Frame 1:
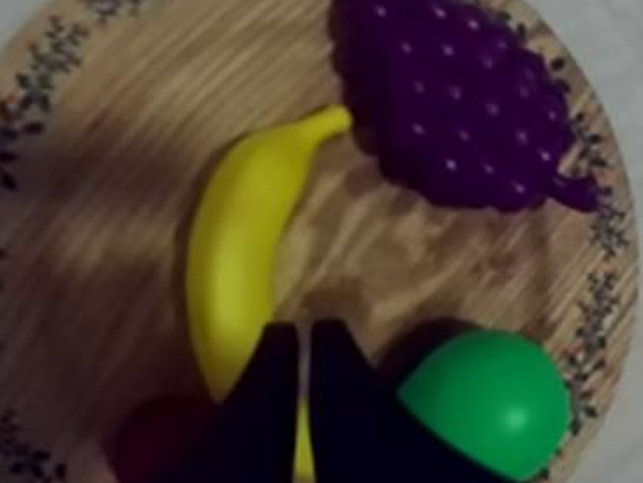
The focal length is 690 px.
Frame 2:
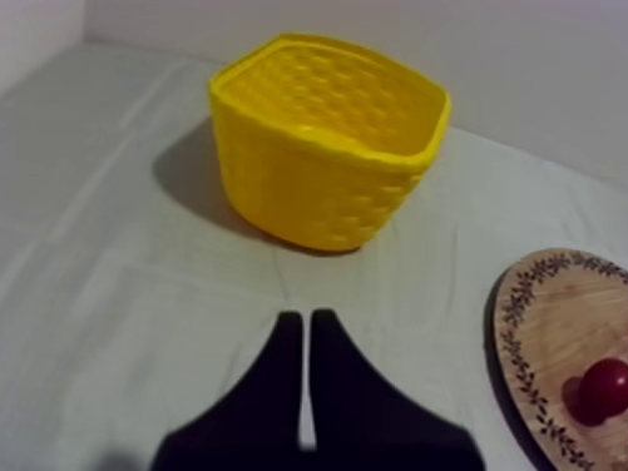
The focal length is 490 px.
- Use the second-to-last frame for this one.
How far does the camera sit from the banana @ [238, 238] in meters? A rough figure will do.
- 0.26 metres.
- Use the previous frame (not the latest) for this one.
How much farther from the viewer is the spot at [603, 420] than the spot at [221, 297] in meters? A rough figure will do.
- 0.06 metres.
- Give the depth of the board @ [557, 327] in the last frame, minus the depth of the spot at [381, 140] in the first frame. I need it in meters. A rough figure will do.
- 0.13 metres.
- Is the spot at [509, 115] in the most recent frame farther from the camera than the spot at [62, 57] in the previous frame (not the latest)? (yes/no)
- Yes.
